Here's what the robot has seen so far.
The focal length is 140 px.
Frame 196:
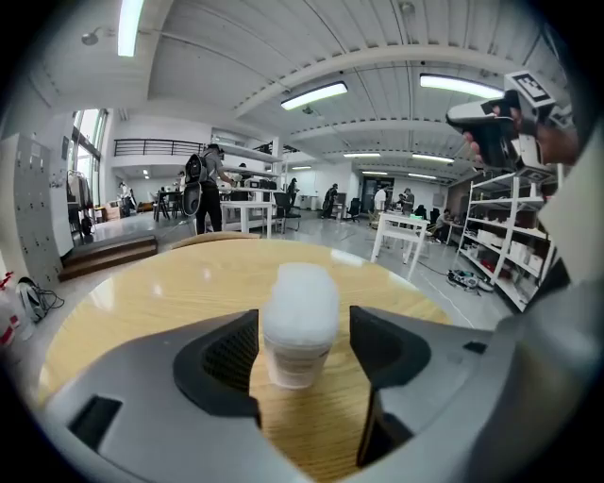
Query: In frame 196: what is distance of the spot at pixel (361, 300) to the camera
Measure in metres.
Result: Roughly 0.21 m from the viewpoint.
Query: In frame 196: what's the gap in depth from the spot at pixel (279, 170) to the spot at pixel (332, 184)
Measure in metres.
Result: 1.41 m, approximately.
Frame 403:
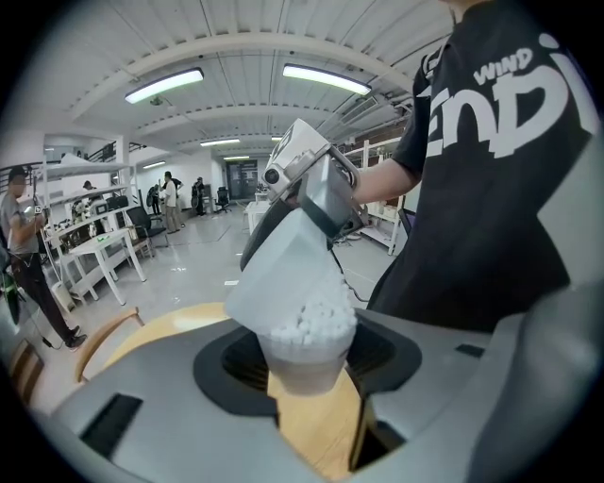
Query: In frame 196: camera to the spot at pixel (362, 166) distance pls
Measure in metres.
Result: Approximately 5.31 m.
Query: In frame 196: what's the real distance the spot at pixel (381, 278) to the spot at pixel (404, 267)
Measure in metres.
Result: They're about 2.32 m apart.
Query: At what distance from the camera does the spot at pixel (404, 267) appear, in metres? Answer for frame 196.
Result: Around 2.05 m.
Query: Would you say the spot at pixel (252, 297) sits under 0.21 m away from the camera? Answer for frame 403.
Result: Yes
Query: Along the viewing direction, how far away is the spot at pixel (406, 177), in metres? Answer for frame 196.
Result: The depth is 4.94 m.
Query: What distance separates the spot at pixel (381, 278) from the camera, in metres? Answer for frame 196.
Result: Roughly 0.28 m.
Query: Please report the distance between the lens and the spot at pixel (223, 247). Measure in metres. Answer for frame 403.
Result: Roughly 2.50 m from the viewpoint.
